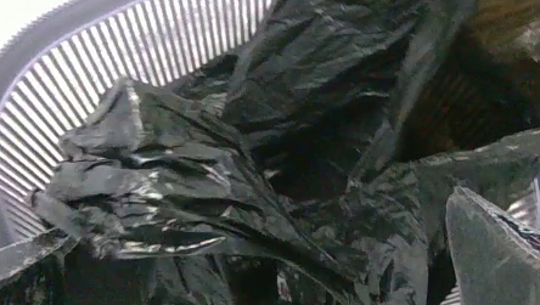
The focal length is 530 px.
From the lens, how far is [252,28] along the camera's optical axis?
0.366 metres

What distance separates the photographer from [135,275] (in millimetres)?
131

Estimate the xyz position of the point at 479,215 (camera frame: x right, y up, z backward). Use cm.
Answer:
(4.8, -1.4, -11.5)

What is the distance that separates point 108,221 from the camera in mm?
95

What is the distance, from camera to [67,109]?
30.4 cm

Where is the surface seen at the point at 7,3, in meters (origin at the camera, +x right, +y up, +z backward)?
(-0.302, 0.175, -0.635)

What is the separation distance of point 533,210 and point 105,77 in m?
0.250

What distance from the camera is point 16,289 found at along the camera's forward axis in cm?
8.4

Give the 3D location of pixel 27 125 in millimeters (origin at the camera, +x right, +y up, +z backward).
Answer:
(-123, 14, -282)

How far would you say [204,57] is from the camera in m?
0.370

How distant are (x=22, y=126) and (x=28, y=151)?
0.013 m

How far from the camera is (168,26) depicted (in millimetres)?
324

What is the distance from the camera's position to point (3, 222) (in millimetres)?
242

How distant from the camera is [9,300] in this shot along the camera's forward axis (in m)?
0.082

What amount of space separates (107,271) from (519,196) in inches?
8.78
